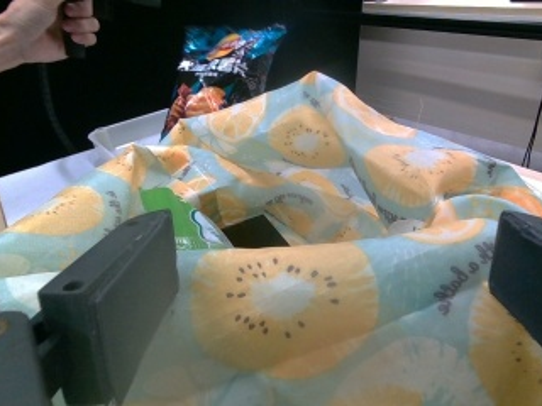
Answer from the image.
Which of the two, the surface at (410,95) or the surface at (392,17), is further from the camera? surface at (410,95)
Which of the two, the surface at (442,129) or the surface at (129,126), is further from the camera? surface at (442,129)
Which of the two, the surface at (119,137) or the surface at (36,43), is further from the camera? surface at (119,137)
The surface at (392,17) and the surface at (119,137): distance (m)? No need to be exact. 1.0
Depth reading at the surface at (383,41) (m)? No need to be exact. 1.6
